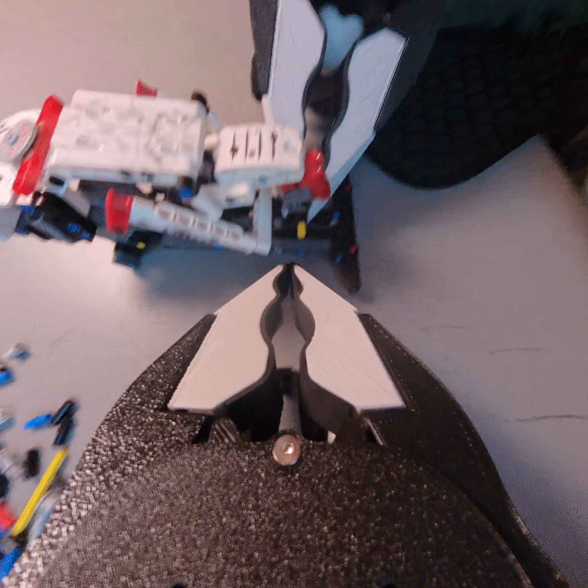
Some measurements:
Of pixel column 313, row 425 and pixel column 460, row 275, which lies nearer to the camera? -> pixel column 313, row 425
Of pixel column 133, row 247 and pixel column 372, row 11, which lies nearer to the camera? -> pixel column 372, row 11
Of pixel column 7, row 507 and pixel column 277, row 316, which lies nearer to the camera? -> pixel column 277, row 316
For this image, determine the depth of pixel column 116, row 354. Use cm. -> around 15.9 centimeters
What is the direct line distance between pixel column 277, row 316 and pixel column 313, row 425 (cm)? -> around 7.8 centimeters
